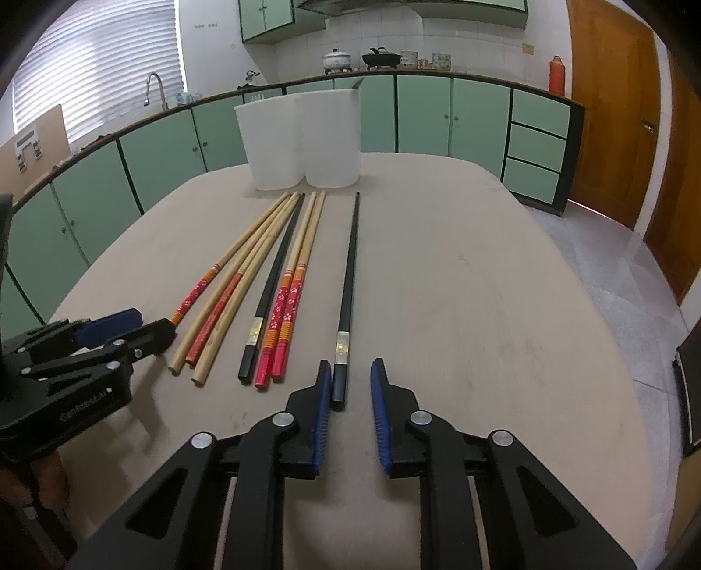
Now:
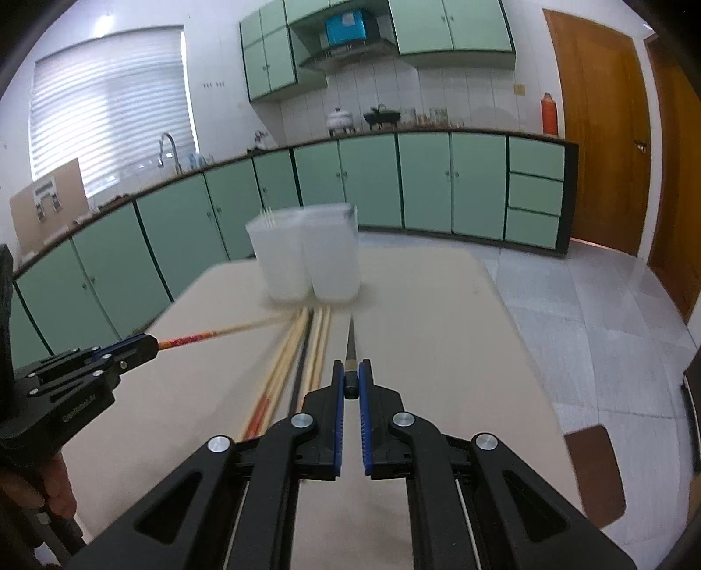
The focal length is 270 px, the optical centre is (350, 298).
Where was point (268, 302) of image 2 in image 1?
[253, 192]
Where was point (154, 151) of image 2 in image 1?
[140, 92]
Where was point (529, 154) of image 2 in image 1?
[533, 108]
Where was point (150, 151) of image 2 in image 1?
[136, 92]
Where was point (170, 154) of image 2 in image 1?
[156, 93]
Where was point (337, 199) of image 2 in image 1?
hidden
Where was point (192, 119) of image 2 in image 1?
[181, 60]
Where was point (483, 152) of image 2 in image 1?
[486, 100]
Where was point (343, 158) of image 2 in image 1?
hidden
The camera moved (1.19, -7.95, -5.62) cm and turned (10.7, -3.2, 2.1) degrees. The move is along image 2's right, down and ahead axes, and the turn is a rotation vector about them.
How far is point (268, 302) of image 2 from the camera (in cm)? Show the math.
In image 1: (253, 192)
Lens distortion: too large to triangulate
Depth: about 40.8 cm
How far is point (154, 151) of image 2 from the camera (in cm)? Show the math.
In image 1: (140, 92)
Lens distortion: too large to triangulate
Depth: about 140.6 cm
